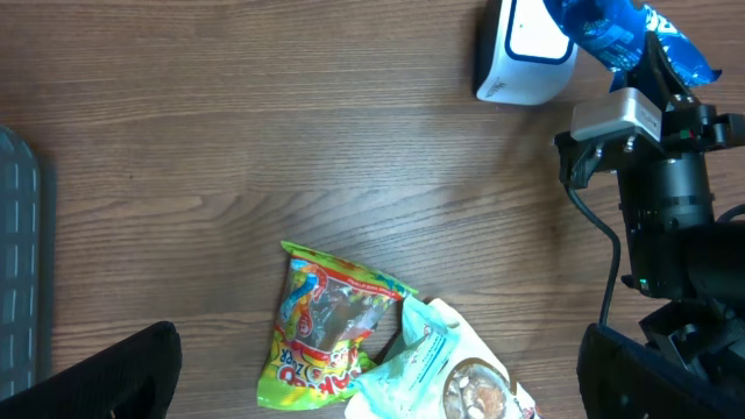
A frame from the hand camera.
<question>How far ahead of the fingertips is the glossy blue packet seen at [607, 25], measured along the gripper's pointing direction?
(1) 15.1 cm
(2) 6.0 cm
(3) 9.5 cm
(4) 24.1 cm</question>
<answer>4</answer>
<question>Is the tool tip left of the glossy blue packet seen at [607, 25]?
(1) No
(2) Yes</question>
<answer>2</answer>
